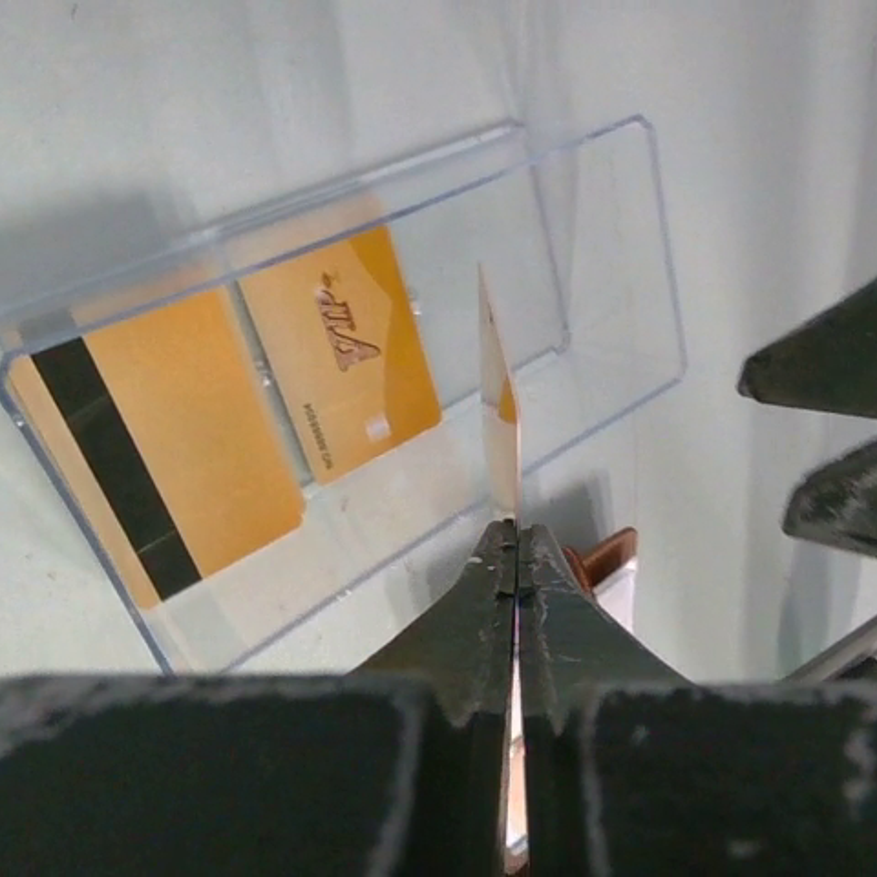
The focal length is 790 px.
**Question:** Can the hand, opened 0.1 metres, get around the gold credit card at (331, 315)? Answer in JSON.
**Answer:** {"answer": true}

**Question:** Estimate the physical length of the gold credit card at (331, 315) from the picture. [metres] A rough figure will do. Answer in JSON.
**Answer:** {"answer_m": 0.07}

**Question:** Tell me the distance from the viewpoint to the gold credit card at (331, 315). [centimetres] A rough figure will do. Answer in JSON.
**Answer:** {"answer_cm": 26}

